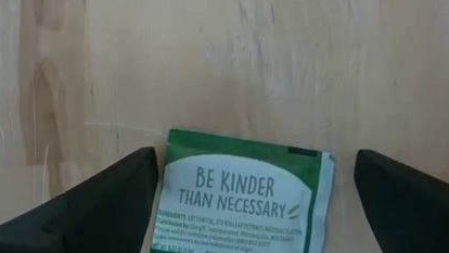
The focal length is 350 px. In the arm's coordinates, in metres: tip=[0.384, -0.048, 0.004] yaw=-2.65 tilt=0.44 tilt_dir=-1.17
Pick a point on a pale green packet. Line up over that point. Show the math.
Pale green packet: pixel (240, 220)
Spot straight below the gripper: (257, 164)
Gap right in the image ≈ -0.006 m
Gap up in the image ≈ -0.017 m
Image right, in the arm's axes = (cos(yaw), sin(yaw)) = (cos(-2.65), sin(-2.65)) = (-0.882, -0.472)
Image up, in the arm's axes = (-sin(yaw), cos(yaw)) = (0.472, -0.882)
Move = gap right × image right + gap up × image up = -0.006 × (-0.882, -0.472) + (-0.017) × (0.472, -0.882) = (-0.003, 0.018) m
Goal = tip + move = (0.384, -0.048) + (-0.003, 0.018) = (0.381, -0.030) m
Length of the move = √((-0.003)² + 0.018²) = 0.018 m
Lined up before moving (within 0.02 m)? 0.018 < 0.02, so yes
